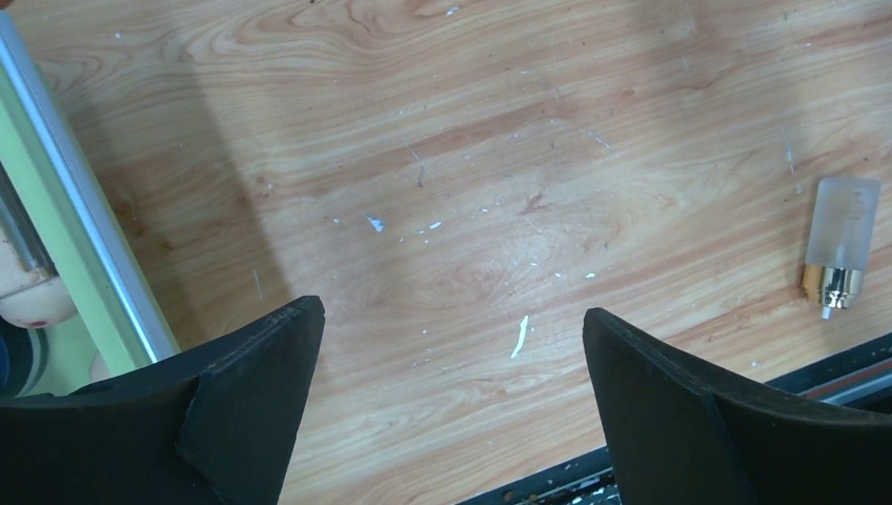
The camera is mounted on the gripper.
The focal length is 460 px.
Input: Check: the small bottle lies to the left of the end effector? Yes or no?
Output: No.
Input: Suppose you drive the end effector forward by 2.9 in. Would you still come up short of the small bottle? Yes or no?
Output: Yes.
